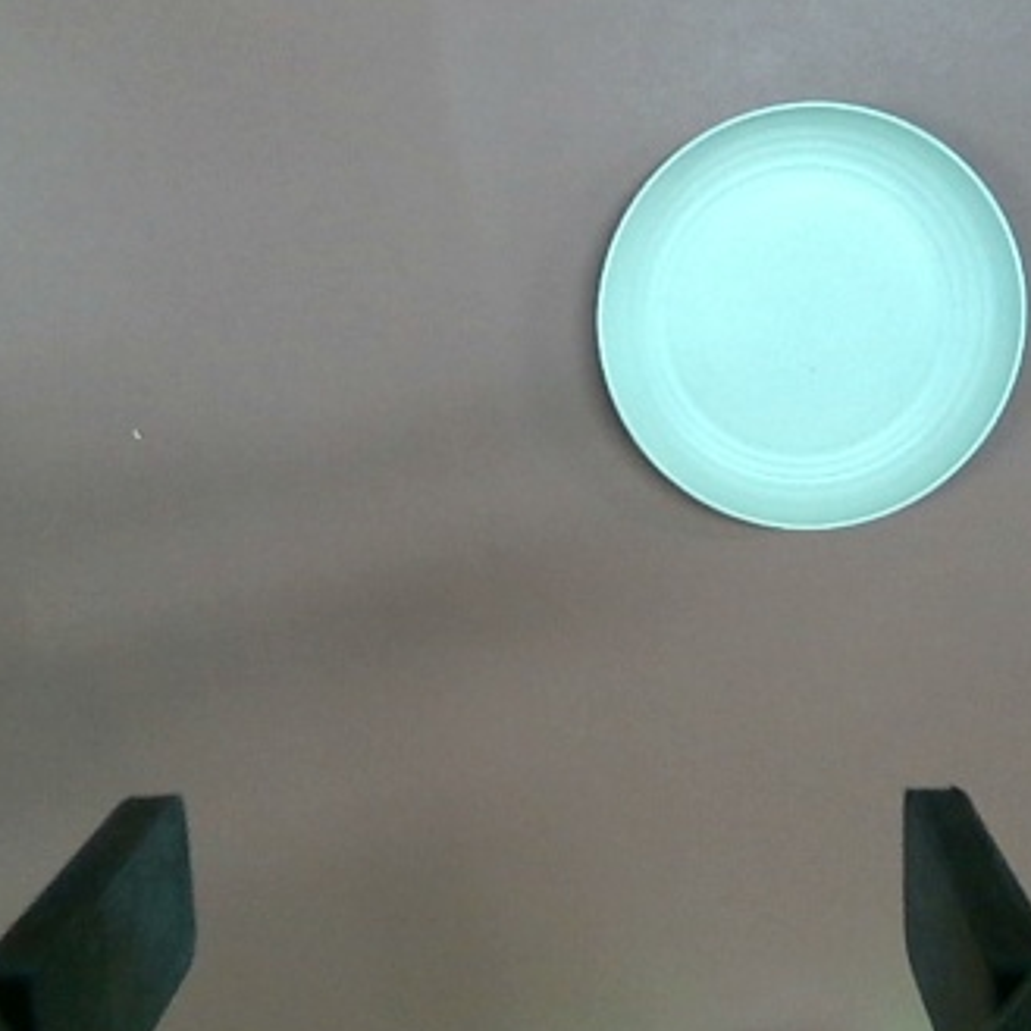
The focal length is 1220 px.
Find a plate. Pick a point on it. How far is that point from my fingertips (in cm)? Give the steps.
Where the fingertips would meet: pixel (547, 813), depth ~ 16.4 cm
Plate: pixel (813, 280), depth ~ 65.0 cm
Forward = object depth - fingertip depth = 65.0 - 16.4 = 48.6 cm
Right of the fingertips ~ 11.0 cm
Down from the fingertips ~ -10.9 cm
Straight-line distance = sqrt(forward**2 + right**2 + down**2) = sqrt(48.6**2 + 11.0**2 + (-10.9)**2) = 51.0 cm
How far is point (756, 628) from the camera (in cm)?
68.4
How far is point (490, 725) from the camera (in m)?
0.69
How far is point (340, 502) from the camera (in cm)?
67.7
